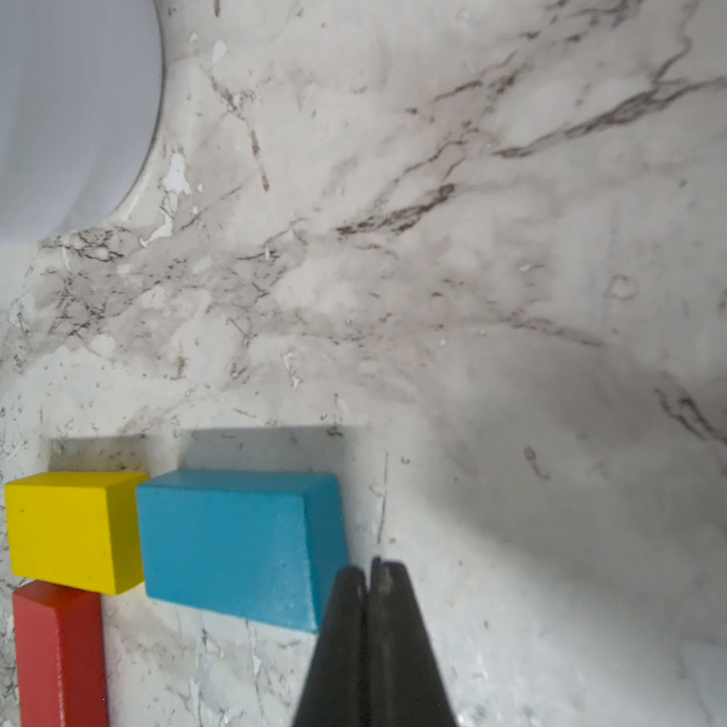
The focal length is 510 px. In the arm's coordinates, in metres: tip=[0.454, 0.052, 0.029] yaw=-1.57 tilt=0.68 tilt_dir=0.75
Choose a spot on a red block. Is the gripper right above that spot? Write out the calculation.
Red block: pixel (54, 612)
Where the gripper would land: (409, 550)
Error right in the image ≈ -0.119 m
Error up in the image ≈ -0.040 m
Image right, in the arm's axes = (cos(yaw), sin(yaw)) = (cos(-1.57), sin(-1.57)) = (0.001, -1.000)
Image up, in the arm's axes = (-sin(yaw), cos(yaw)) = (1.000, 0.001)
Move = error right × image right + error up × image up = -0.119 × (0.001, -1.000) + (-0.040) × (1.000, 0.001) = (-0.040, 0.119) m
Target = tip + move = (0.454, 0.052) + (-0.040, 0.119) = (0.414, 0.171) m
Length of the move = √((-0.040)² + 0.119²) = 0.126 m
Lined up (within 0.02 m)? 0.126 ≥ 0.02, so no
